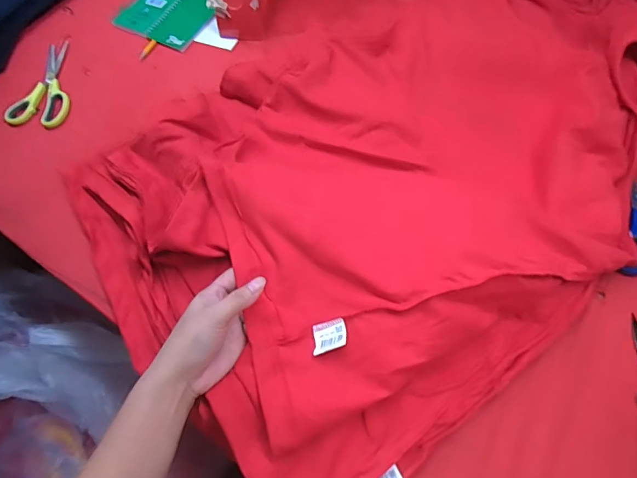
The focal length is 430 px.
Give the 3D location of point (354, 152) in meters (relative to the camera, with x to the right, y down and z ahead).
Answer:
(0.044, -0.105, 0.510)

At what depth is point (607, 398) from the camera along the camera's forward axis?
397mm

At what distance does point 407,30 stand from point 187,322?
0.452 meters

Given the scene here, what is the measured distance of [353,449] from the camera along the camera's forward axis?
39.6 cm

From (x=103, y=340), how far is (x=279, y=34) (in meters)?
0.528

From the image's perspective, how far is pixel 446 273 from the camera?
38.2cm

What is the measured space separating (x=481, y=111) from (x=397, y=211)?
0.194 metres

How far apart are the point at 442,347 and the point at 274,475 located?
0.615ft

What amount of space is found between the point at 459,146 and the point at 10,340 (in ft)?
2.469

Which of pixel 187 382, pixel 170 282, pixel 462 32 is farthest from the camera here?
pixel 462 32

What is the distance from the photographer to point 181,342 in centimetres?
37.7

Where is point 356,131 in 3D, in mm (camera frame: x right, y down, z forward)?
(47, -133, 521)

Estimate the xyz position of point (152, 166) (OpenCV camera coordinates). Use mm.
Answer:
(-208, -92, 540)

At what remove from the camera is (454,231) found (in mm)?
388

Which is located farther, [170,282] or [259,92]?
[259,92]

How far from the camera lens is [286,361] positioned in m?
0.405

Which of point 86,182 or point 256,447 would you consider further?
point 86,182

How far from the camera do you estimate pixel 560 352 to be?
414 millimetres

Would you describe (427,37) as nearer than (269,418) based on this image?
No

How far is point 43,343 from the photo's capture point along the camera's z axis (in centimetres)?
62.1

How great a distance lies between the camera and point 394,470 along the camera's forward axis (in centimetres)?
38.9

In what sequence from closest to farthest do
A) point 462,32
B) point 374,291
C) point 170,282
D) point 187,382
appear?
point 187,382
point 374,291
point 170,282
point 462,32

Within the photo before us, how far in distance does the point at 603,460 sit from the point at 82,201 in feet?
2.075
